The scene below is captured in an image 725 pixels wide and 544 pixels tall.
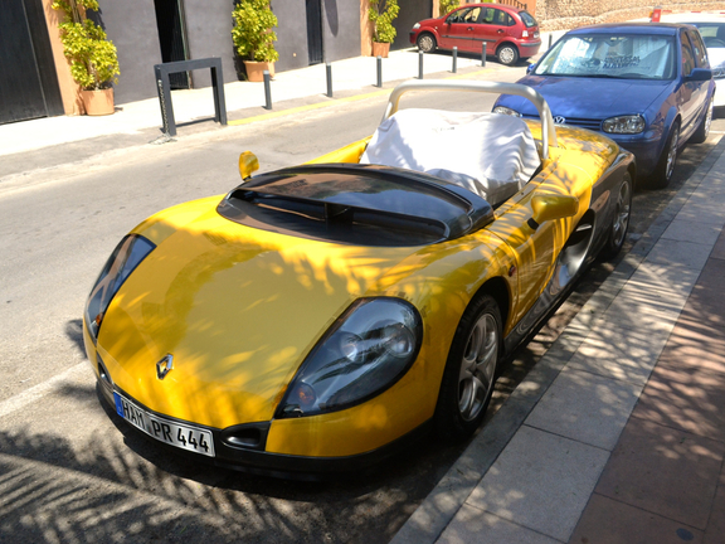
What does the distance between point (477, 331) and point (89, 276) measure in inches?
147

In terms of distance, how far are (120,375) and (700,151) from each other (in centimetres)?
922

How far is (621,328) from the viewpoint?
4484 mm

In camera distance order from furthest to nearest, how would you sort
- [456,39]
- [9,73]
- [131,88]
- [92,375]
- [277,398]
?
[456,39] → [131,88] → [9,73] → [92,375] → [277,398]

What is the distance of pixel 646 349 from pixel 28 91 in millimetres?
12923

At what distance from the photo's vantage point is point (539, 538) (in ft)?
8.86

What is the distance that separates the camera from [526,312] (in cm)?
381

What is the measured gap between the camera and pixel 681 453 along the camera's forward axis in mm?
3228

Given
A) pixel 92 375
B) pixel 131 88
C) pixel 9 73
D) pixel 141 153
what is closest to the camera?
pixel 92 375

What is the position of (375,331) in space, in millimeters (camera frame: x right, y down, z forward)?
(55, 251, 2785)

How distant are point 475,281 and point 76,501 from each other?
2.05m

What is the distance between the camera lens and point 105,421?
3.55 m

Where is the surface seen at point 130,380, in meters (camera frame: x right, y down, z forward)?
(-1.00, 0.47, 2.87)

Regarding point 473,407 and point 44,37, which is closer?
point 473,407

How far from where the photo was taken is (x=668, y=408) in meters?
3.59

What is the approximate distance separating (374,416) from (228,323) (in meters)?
0.77

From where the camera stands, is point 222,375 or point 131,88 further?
point 131,88

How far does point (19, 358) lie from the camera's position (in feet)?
14.0

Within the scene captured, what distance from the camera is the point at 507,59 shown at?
22750 millimetres

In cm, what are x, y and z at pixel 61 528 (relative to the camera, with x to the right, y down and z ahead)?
(-127, 108, 279)

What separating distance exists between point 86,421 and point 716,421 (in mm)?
3349

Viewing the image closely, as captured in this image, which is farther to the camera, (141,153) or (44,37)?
(44,37)

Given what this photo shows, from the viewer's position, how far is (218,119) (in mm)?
12625
